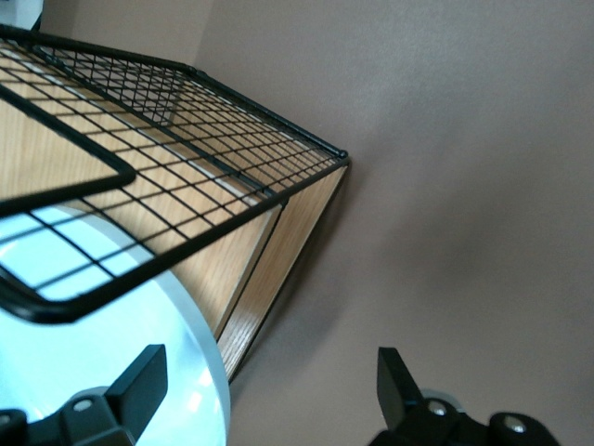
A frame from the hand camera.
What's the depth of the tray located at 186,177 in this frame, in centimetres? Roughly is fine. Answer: 13 cm
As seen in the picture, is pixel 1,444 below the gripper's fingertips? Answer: yes
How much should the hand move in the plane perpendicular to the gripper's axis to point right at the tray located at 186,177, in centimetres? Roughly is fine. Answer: 3 cm to the left / 8 cm up
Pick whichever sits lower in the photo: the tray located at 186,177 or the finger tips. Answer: the finger tips
